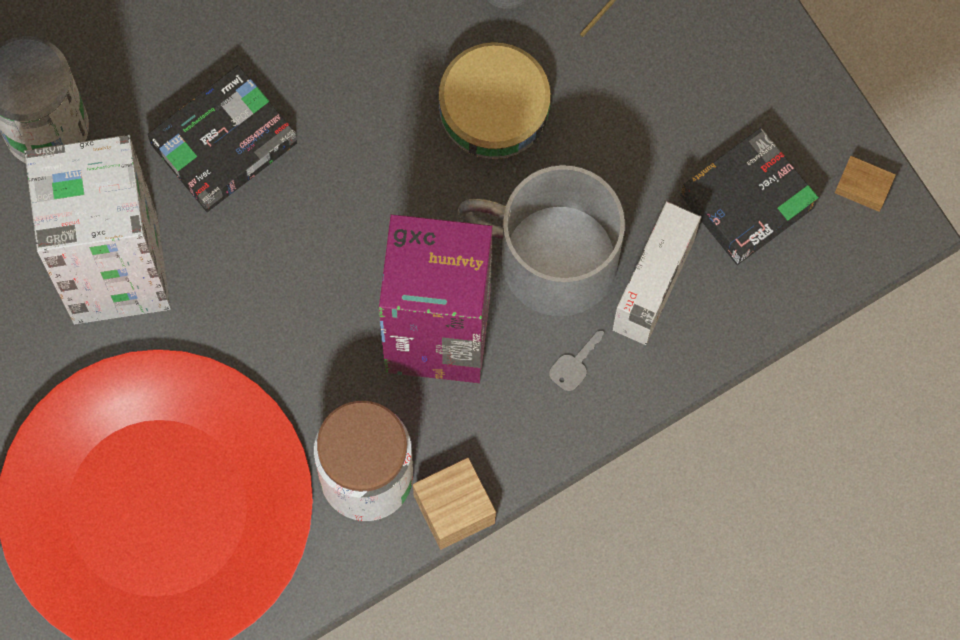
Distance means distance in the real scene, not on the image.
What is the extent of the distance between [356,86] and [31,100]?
26.8 centimetres

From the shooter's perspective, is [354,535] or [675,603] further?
[675,603]

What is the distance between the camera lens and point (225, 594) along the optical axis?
2.224 metres

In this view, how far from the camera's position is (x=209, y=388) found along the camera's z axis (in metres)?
2.258

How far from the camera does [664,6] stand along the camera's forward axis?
7.714ft

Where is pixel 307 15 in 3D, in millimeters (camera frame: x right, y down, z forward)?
(-134, -237, 2348)

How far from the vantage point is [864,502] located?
10.053 feet

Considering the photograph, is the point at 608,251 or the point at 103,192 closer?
the point at 103,192

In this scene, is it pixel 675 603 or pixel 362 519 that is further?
pixel 675 603

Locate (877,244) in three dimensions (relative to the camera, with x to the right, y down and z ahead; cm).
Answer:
(30.4, -5.8, 230.4)

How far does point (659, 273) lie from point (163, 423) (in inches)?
15.29

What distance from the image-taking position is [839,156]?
7.617 ft

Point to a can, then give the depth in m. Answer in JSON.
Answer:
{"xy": [38, 97], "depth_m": 2.202}

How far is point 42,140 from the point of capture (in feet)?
7.375

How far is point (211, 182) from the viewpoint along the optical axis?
7.491 feet

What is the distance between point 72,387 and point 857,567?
1.069 m

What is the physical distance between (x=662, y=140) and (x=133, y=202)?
0.449m

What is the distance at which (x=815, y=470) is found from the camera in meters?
3.072
